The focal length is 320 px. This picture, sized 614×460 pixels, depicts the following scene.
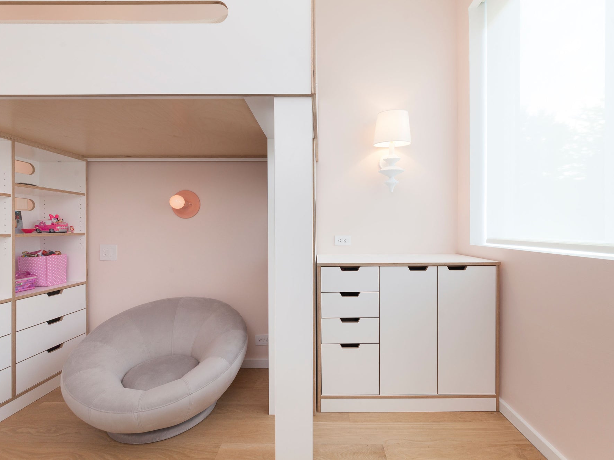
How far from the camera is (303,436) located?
3.43ft

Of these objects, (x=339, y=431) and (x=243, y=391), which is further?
(x=243, y=391)

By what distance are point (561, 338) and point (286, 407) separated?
3.94 feet

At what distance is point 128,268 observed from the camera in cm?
248

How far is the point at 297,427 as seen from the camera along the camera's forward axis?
1042 mm

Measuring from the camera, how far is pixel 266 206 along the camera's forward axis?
8.10 feet

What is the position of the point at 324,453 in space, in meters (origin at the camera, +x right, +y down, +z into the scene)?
(0.08, 1.02, 1.47)

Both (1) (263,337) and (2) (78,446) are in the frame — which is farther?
(1) (263,337)

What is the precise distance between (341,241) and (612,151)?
1.50 m

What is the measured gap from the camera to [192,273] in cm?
247

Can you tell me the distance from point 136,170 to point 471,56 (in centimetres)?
250

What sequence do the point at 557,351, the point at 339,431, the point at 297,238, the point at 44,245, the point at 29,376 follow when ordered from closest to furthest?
the point at 297,238 → the point at 557,351 → the point at 339,431 → the point at 29,376 → the point at 44,245

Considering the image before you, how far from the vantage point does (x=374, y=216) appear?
2.33 meters

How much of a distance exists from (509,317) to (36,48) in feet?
7.50

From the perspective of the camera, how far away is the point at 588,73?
1323mm

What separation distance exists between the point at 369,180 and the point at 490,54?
1085mm

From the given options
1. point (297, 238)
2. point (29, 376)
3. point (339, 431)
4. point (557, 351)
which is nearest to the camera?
point (297, 238)

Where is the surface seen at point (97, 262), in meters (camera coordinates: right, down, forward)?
(-1.58, 0.24, 2.48)

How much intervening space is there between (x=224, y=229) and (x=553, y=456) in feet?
7.33

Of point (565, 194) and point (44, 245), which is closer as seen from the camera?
point (565, 194)

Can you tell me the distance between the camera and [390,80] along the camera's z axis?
233 centimetres

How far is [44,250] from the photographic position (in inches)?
88.6

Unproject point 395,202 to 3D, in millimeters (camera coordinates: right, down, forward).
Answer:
(645, -201, 2335)
